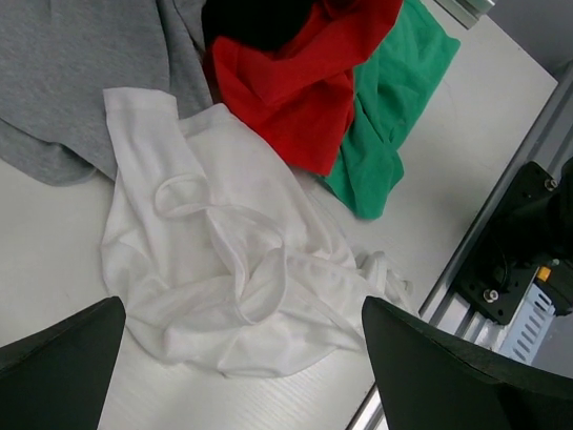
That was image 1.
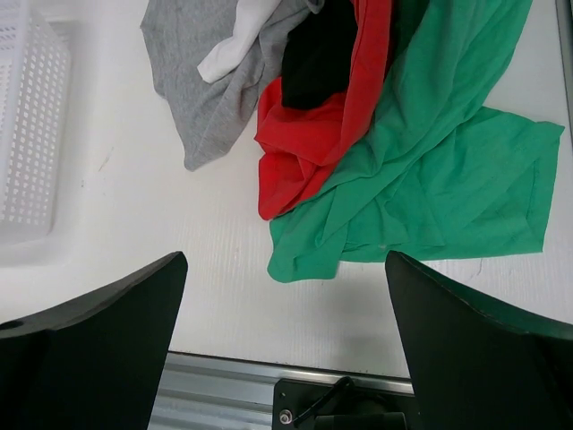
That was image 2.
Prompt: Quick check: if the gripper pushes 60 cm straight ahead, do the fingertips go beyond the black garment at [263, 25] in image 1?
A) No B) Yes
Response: B

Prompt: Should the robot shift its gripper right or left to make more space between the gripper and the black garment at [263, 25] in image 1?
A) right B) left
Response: B

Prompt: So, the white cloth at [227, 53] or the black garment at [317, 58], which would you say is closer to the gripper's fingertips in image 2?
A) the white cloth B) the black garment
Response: B

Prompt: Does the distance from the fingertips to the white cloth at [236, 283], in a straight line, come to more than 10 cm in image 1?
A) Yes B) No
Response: A

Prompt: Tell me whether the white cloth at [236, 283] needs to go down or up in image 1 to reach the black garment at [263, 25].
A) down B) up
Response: B

